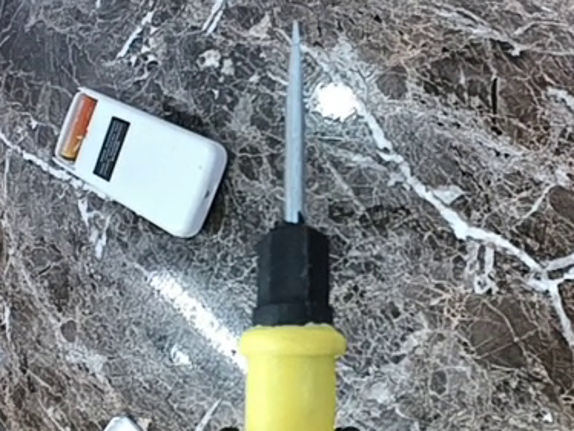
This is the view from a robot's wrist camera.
* **true distance the screwdriver at column 290, row 336 to the surface at column 341, row 65:** 19.8 centimetres.
* **d(the surface at column 123, row 355, the surface at column 300, row 243):** 25.1 centimetres.
* **distance the surface at column 79, row 16 to the surface at column 20, row 213:** 15.6 centimetres.
* **the surface at column 123, row 355 distance to camera:** 30.5 centimetres.
* **the surface at column 20, row 213 depth value:** 36.6 centimetres.
* **Distance (the surface at column 98, row 355, the surface at column 501, row 210):** 25.2 centimetres.
